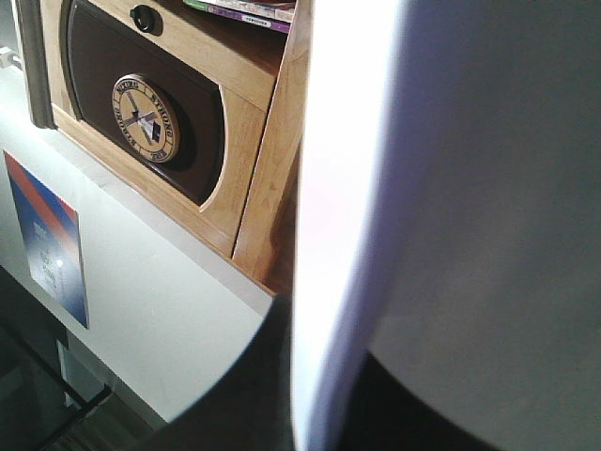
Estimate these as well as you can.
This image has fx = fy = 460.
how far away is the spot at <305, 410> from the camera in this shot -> 10.0 cm
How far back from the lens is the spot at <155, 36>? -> 73.1 cm
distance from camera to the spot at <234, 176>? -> 78.9 cm
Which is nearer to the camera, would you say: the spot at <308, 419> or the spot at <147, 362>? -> The spot at <308, 419>
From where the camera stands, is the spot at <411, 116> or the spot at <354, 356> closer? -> The spot at <354, 356>
